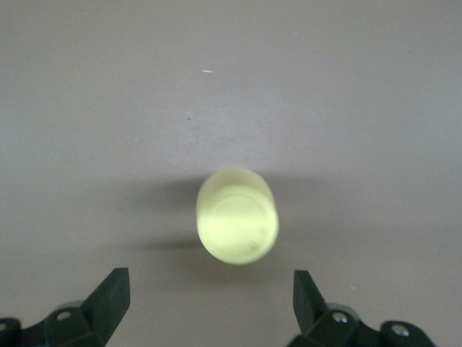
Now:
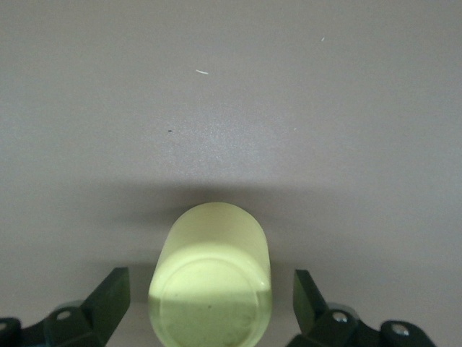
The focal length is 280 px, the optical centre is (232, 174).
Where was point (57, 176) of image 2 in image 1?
[109, 163]
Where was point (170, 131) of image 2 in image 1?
[187, 119]
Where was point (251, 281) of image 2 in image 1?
[259, 204]
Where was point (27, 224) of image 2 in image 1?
[94, 201]
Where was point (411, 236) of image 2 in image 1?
[376, 173]
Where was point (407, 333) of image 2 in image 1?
on the gripper
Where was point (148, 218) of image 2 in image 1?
[180, 185]
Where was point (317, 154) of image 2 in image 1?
[298, 121]
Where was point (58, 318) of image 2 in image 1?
on the gripper
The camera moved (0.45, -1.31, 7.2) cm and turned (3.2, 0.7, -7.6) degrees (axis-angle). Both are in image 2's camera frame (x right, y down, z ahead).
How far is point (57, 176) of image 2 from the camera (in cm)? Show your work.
In image 1: (109, 163)
Lens distortion: small
Without the rotation = (109, 163) rotated by (-3.2, -0.7, 7.6) degrees = (107, 162)
Disparity in x = 107 − 57 = 50 px
Pixels from centre = 107 − 232 = -125 px
Depth = (focal length × move right − pixels from centre × move ahead) / disparity = (280 × 0.45 − (-125) × 7.2) / 50 = (126 − (-900)) / 50 = 1026 / 50 = 20.5 cm
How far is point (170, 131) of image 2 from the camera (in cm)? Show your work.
In image 1: (187, 119)
Lens distortion: small
Without the rotation = (187, 119) rotated by (-3.2, -0.7, 7.6) degrees = (191, 129)
Disparity in x = 191 − 170 = 21 px
Pixels from centre = 191 − 232 = -41 px
Depth = (focal length × move right − pixels from centre × move ahead) / disparity = (280 × 0.45 − (-41) × 7.2) / 21 = (126 − (-295.2)) / 21 = 421.2 / 21 = 20.1 cm
